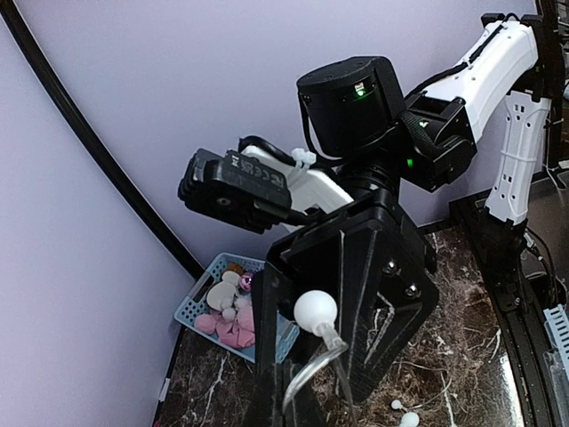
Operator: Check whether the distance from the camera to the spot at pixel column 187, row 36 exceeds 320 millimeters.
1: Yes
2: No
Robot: 1
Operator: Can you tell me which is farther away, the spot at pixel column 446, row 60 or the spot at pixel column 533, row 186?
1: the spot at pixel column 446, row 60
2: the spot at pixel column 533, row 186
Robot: 2
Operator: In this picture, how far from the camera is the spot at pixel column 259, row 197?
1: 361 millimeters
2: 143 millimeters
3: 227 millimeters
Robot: 2
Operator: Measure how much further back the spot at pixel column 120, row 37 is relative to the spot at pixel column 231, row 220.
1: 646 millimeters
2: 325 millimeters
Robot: 2
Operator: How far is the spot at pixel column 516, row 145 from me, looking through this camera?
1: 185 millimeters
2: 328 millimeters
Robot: 2
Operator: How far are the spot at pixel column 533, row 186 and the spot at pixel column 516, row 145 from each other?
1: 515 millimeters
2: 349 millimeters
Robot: 2
